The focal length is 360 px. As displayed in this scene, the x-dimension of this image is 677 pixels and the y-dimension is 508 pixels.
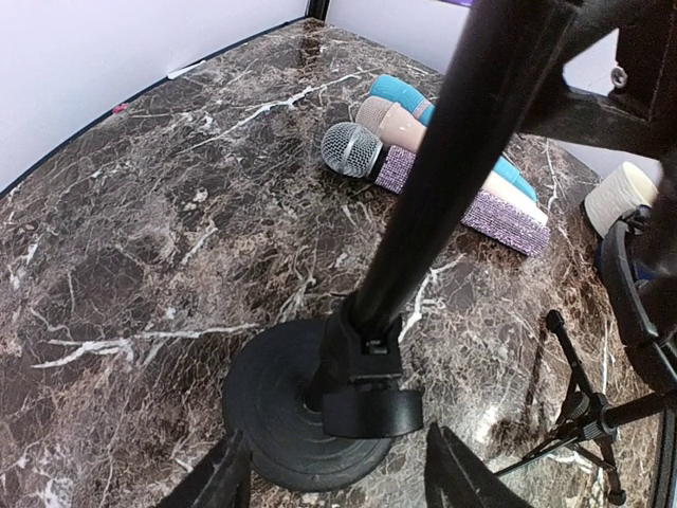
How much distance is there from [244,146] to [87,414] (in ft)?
0.89

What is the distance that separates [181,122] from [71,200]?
14.1 cm

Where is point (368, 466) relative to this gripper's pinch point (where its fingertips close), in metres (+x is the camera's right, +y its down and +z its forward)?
(0.021, 0.074, 0.102)

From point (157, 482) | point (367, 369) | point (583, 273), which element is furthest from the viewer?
point (583, 273)

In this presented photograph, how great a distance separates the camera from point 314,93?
414 mm

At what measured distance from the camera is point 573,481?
0.21 meters

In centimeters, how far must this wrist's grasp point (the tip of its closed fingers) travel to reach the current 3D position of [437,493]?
3.1

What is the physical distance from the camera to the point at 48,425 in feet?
0.56

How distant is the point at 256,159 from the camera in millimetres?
332

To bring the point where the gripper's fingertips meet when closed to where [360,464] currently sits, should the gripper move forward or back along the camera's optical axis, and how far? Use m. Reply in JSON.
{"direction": "forward", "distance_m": 0.101}

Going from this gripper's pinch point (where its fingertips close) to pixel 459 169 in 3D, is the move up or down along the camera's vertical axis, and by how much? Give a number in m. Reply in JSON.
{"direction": "up", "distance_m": 0.066}

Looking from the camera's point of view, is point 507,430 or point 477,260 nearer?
point 507,430

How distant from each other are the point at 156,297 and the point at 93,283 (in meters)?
0.05

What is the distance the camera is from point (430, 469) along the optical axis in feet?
0.29

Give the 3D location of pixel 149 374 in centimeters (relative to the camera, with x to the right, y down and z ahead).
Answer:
(-11.7, 7.7, 20.9)

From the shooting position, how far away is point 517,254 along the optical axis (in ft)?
1.10

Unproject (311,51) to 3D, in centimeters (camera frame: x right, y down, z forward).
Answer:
(-2.7, -30.3, 48.3)

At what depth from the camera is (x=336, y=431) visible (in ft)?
0.29

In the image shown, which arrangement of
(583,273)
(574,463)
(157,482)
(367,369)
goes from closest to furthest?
(367,369) < (157,482) < (574,463) < (583,273)

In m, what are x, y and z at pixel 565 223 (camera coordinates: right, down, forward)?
(0.295, -0.039, 0.387)

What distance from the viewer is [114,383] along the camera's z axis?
7.83 inches

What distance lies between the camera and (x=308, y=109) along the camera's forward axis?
0.39 meters

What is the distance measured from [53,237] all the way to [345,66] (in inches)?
16.87

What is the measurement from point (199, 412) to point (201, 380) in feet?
0.07

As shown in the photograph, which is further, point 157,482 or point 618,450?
point 618,450

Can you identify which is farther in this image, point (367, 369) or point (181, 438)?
point (181, 438)

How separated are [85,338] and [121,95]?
12.08 inches
